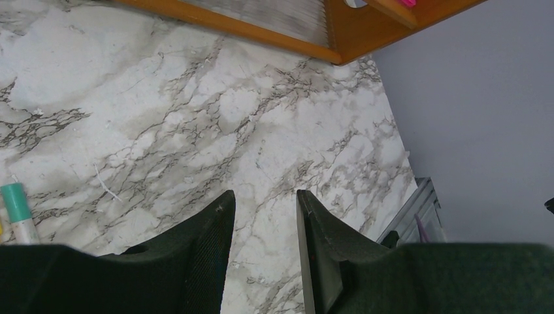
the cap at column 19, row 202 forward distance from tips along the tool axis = 3.9 cm.
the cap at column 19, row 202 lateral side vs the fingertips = Left.
